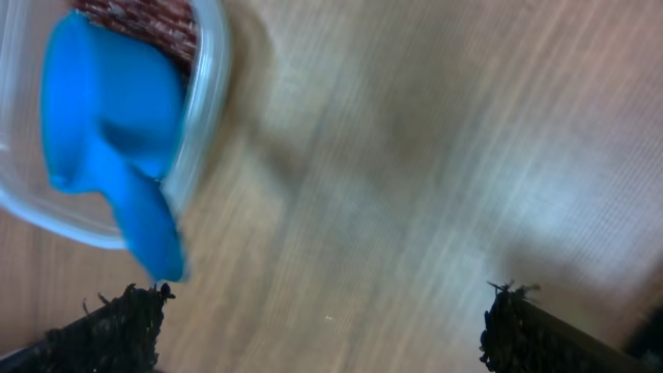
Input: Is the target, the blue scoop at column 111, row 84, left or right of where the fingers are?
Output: left
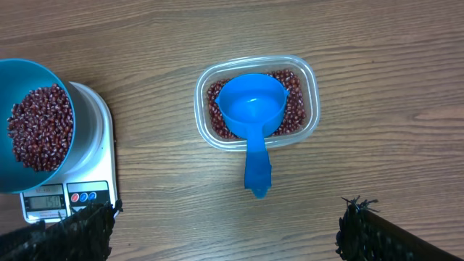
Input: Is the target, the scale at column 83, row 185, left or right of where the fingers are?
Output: left
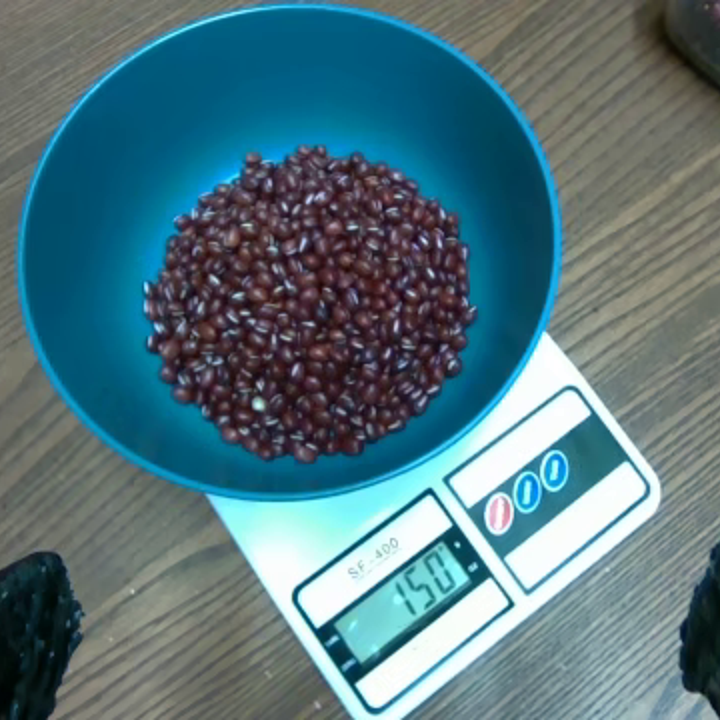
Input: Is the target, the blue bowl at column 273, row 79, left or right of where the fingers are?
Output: left
